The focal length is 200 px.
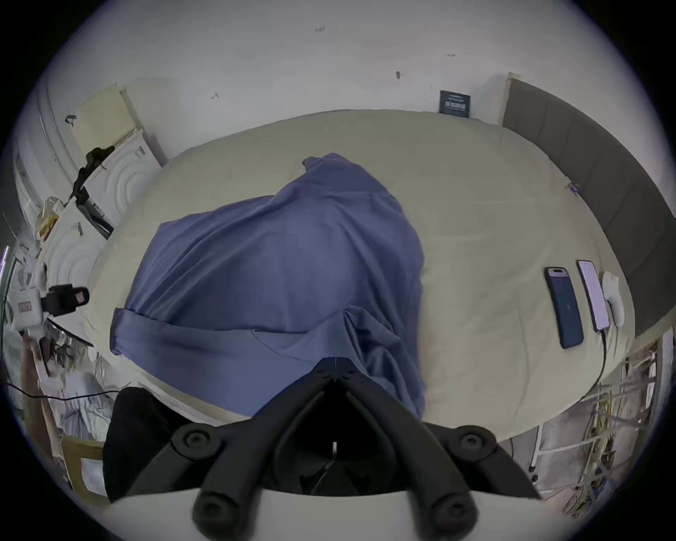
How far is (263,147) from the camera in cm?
58.6

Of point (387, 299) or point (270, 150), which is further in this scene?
point (270, 150)

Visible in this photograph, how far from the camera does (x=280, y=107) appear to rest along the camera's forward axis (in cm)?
79.6

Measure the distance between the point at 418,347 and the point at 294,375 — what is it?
0.147m

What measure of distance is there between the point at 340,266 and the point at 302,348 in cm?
11.3

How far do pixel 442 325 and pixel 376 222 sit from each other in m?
0.175

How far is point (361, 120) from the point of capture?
64.4cm

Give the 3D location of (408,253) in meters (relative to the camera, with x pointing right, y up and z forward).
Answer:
(0.098, 0.025, 0.267)

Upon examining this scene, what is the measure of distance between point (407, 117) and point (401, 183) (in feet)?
1.910

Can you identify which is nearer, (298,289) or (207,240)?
(298,289)

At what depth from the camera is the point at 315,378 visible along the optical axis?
0.081 m

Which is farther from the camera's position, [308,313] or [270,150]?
[270,150]

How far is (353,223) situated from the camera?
294 millimetres

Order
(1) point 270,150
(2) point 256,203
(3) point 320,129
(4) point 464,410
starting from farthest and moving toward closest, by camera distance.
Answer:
(3) point 320,129 → (1) point 270,150 → (2) point 256,203 → (4) point 464,410

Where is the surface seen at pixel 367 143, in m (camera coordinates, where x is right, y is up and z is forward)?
(0.082, 0.359, 0.488)

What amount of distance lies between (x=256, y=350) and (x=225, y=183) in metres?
0.480

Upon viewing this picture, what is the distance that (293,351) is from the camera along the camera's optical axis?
21.3 cm

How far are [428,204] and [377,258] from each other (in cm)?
17.0

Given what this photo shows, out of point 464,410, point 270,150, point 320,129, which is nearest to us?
point 464,410

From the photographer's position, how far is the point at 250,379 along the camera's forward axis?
0.202 metres

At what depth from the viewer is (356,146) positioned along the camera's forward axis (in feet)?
1.589

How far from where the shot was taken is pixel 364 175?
36.7cm

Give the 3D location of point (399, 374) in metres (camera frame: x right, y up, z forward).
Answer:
(0.063, -0.106, 0.181)
